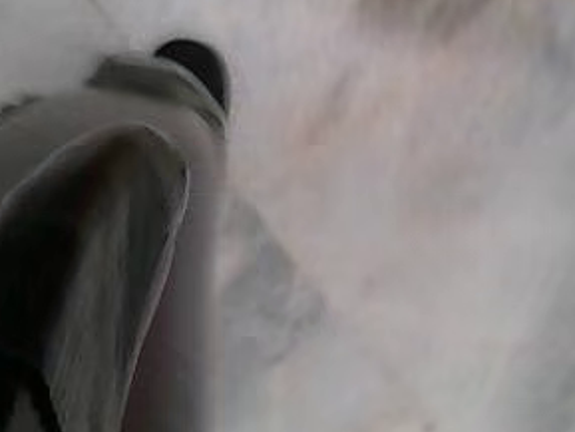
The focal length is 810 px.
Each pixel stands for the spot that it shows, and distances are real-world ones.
The estimated distance from the spot at x=452, y=273 to the spot at x=522, y=323 is 76 mm.
Of the spot at x=70, y=263 and the spot at x=554, y=66, the one nearer the lens is the spot at x=70, y=263.
In this image, the depth of the spot at x=522, y=323 is roughly 692 mm.
Along the camera's viewing axis, the spot at x=217, y=66 is 613 mm out.
The spot at x=357, y=76 has a depth from the camera of 630 mm.
The estimated distance from the spot at x=217, y=66 to the spot at x=357, y=76 is 109 mm.
The distance separating the spot at x=70, y=263 and the spot at x=554, y=66 is roughly 631 mm.
The distance from the camera to the spot at x=283, y=237 is 654 mm.
